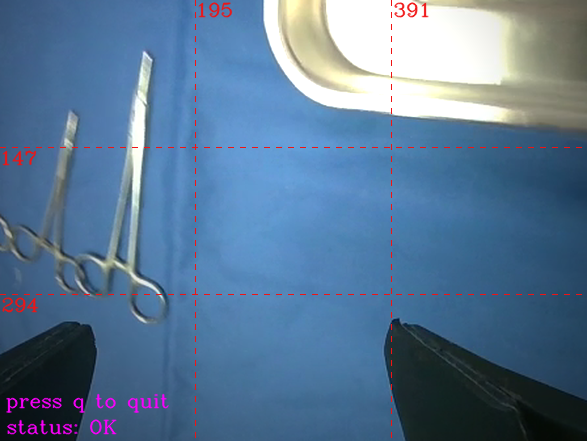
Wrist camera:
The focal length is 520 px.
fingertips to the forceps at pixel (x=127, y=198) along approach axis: 139 mm
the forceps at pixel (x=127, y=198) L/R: Left
